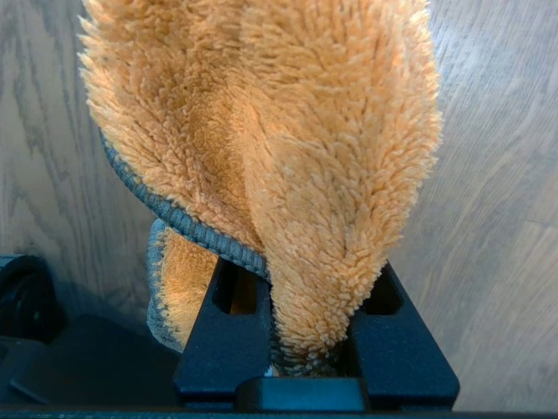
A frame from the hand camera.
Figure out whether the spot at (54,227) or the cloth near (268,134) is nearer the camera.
cloth near (268,134)
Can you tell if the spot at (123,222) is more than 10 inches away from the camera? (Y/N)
Y
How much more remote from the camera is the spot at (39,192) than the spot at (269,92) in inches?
15.1
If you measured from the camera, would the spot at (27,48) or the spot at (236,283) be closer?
spot at (236,283)
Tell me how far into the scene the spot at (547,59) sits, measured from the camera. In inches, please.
15.0
